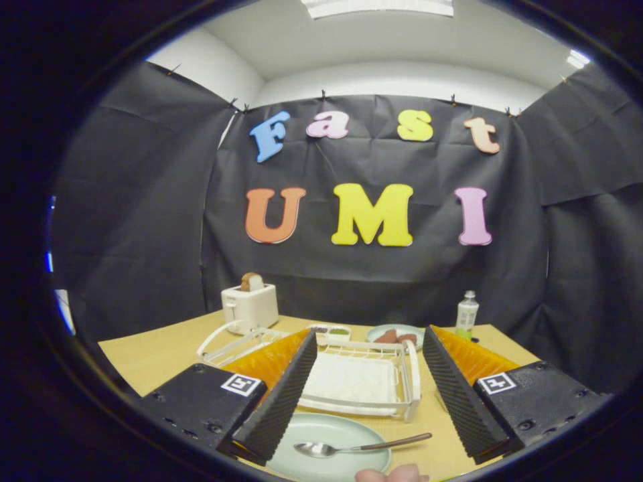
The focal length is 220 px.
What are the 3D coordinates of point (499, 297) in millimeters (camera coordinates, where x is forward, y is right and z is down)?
(691, 784, 299)

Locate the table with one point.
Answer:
[150,358]

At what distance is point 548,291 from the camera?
53.5cm

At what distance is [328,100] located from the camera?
3.385 ft

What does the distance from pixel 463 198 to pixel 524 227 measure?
358mm

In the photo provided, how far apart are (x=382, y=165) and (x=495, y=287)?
2.772 ft

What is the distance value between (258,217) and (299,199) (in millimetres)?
229

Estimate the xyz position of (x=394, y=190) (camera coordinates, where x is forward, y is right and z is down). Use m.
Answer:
(0.896, 0.317, -0.261)

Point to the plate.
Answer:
(311,466)

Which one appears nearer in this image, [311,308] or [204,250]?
[311,308]

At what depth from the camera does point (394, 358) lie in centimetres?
44.9

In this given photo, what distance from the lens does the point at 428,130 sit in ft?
2.876

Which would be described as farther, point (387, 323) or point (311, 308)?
point (311, 308)

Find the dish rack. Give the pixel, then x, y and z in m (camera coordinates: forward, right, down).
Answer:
[364, 381], at (0.356, 0.070, 0.342)

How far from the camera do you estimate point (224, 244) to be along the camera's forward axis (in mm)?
1035

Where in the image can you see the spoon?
(354, 446)

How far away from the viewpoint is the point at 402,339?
1.837ft

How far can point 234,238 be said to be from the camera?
1.036 m

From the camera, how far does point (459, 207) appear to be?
79.9cm

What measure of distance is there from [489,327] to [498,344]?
0.177 m

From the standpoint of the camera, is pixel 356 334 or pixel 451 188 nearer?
pixel 356 334
